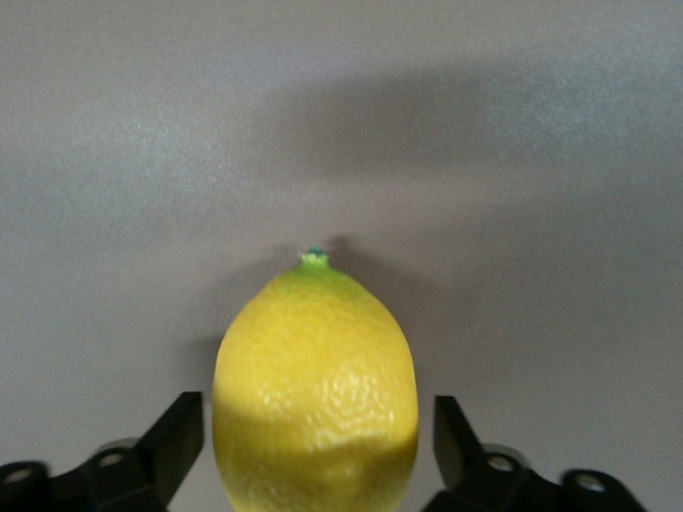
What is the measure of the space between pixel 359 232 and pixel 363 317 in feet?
0.13

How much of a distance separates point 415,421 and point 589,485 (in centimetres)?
4.6

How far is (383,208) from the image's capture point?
0.476 ft

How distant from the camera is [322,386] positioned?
0.11 meters

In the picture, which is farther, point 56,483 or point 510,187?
point 510,187

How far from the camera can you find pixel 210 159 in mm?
140

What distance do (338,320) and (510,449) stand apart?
60 millimetres

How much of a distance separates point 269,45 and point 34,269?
0.12m

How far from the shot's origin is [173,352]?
15.8cm

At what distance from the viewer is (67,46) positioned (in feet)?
0.43

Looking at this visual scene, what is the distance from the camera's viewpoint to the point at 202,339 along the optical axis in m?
0.16

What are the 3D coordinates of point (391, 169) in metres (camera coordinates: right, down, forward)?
(0.016, -0.031, 0.141)

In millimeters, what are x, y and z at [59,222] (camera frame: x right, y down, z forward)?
(-101, -14, 145)

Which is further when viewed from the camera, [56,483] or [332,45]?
[332,45]

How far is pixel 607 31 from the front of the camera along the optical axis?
5.15 inches

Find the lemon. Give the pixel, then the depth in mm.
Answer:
(315, 389), 107 mm

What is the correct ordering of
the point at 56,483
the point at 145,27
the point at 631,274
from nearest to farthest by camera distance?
the point at 56,483 → the point at 145,27 → the point at 631,274

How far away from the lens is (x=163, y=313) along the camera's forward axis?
154mm
